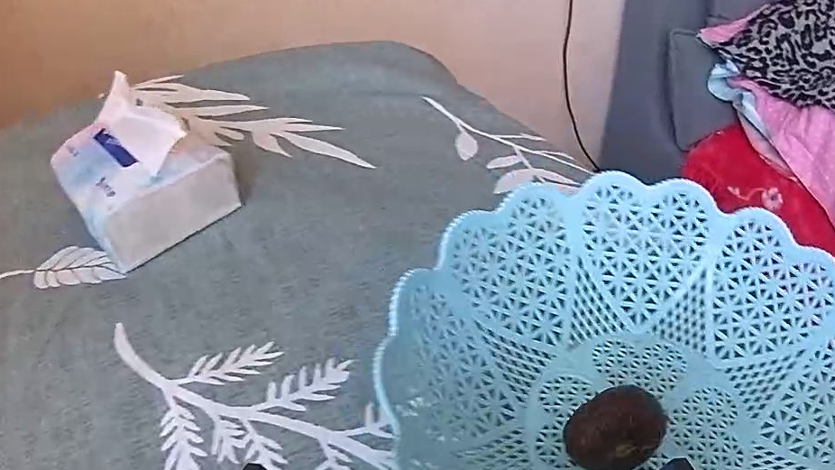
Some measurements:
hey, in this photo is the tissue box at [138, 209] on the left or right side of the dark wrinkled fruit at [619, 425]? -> left
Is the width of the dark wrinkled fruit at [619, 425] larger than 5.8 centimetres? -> no
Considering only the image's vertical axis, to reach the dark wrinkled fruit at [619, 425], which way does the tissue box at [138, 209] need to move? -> down
